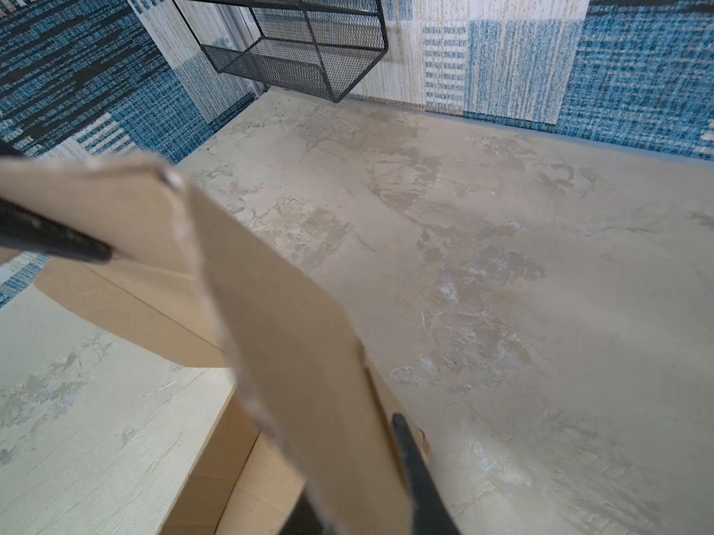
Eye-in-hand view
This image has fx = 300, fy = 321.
Prompt: Which is nearer to us in this shot, pixel (558,407) or pixel (253,191)?
Response: pixel (558,407)

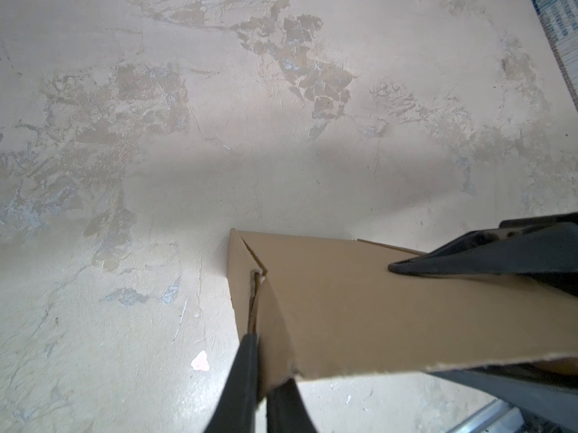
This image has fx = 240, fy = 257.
Prompt: Which is nearer to us in this shot, pixel (288,381) or pixel (363,194)?
Response: pixel (288,381)

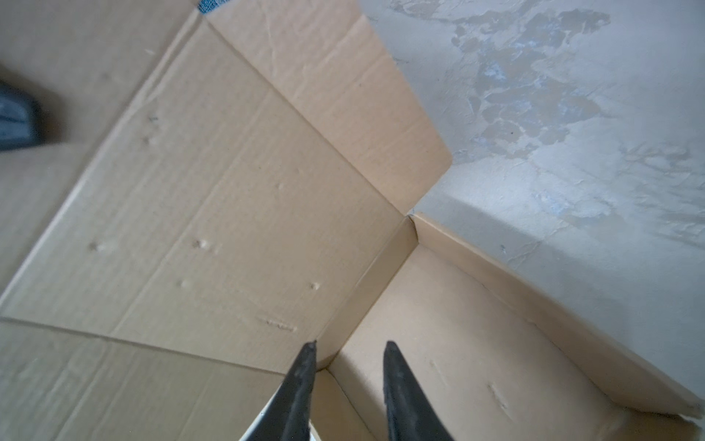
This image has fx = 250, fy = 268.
Prompt: Which is nearer to us in this shot, pixel (523,266) or pixel (295,55)?
Response: pixel (295,55)

